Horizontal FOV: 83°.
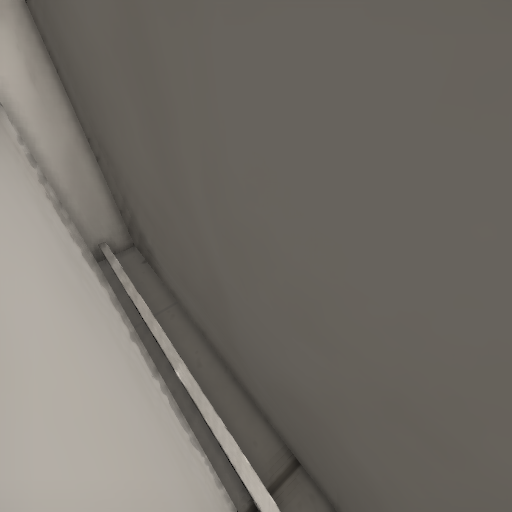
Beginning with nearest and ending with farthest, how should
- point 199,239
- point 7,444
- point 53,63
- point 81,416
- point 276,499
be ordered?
point 7,444 < point 81,416 < point 199,239 < point 276,499 < point 53,63

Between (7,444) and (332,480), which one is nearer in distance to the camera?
(7,444)

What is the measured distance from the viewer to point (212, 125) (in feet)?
0.91

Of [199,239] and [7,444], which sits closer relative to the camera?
[7,444]

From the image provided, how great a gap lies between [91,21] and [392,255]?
513 millimetres

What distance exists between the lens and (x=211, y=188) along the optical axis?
0.35 m

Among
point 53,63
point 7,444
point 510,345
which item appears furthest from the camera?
point 53,63

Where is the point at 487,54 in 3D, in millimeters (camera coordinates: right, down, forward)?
(84, -73, 104)

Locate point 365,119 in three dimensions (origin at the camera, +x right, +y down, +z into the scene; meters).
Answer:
(0.058, -0.073, 0.152)

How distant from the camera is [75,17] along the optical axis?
1.485 feet

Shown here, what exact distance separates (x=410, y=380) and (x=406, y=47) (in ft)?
0.71

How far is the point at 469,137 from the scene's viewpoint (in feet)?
0.39

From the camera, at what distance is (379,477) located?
0.35 m

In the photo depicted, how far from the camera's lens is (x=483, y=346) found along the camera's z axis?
0.521 feet

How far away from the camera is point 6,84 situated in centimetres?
74.9

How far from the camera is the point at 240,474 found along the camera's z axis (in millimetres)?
580

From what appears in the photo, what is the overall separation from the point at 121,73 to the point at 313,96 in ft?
1.20

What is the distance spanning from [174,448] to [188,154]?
0.30 metres

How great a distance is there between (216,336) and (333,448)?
390 mm

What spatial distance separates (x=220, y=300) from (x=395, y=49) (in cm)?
47.6

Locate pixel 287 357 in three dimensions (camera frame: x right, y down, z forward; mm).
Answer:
(45, 144, 407)

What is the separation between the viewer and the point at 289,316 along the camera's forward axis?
339 millimetres

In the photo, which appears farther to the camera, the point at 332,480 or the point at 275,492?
the point at 275,492
